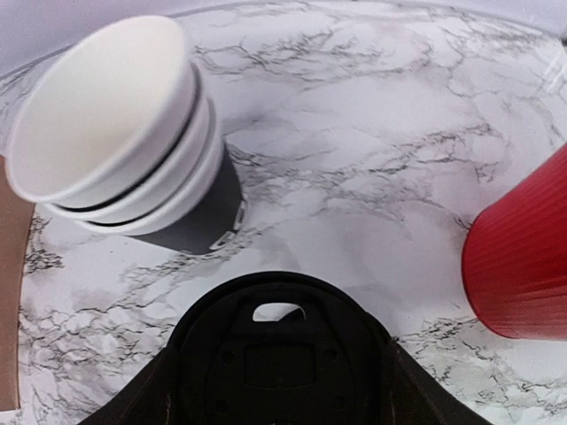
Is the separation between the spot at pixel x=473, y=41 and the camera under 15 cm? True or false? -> False.
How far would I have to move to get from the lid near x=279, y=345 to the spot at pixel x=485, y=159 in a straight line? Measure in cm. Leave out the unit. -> 22.2
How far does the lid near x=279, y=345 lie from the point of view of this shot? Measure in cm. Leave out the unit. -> 9.2
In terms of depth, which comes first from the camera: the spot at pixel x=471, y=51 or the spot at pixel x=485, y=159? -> spot at pixel x=485, y=159
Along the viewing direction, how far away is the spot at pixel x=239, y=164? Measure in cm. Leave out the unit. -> 23.7
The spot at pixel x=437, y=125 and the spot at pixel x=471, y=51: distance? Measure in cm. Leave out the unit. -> 12.1
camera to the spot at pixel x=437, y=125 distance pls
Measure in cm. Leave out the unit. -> 22.3
